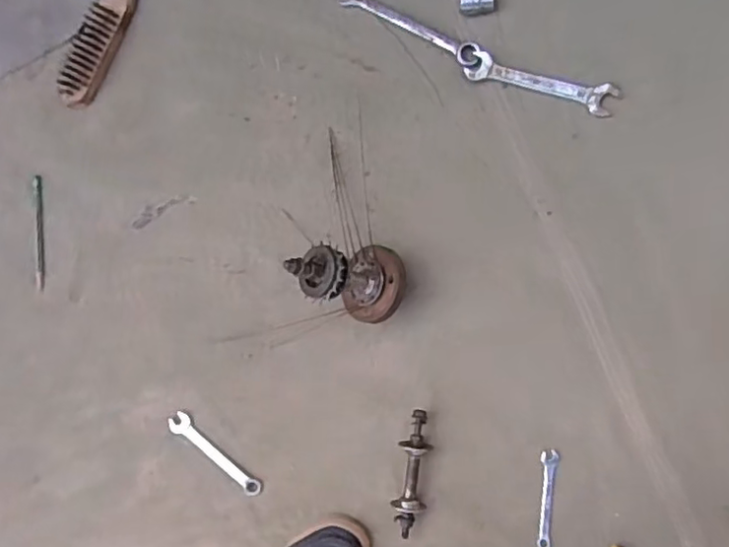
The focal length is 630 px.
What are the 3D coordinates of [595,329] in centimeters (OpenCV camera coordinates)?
(26.0, 6.3, 69.3)

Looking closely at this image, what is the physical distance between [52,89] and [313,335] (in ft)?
1.57

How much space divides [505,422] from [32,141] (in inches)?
27.72

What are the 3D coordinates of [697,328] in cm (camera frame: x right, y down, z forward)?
(36.9, 6.1, 67.5)

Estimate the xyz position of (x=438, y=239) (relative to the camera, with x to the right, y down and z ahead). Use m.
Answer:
(0.089, -0.040, 0.749)

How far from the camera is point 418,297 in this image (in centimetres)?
75.1

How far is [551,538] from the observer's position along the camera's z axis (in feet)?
2.25

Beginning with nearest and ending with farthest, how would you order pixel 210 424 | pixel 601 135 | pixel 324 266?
pixel 324 266 → pixel 601 135 → pixel 210 424

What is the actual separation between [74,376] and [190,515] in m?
0.23

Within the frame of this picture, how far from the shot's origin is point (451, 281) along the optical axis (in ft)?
2.44

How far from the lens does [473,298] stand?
29.05 inches

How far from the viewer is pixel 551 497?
68.7 centimetres

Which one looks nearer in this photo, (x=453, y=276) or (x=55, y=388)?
(x=453, y=276)

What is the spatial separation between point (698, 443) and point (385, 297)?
38.4cm

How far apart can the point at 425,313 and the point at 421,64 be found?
299 mm

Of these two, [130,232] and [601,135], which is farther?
[130,232]

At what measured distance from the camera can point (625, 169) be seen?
70.2cm

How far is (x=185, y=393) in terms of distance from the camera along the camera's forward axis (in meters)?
0.80

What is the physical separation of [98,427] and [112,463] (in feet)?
0.17

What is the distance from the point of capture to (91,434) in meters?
0.82

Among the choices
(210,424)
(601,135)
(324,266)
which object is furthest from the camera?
(210,424)

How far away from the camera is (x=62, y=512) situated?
32.66 inches

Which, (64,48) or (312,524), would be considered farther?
(64,48)
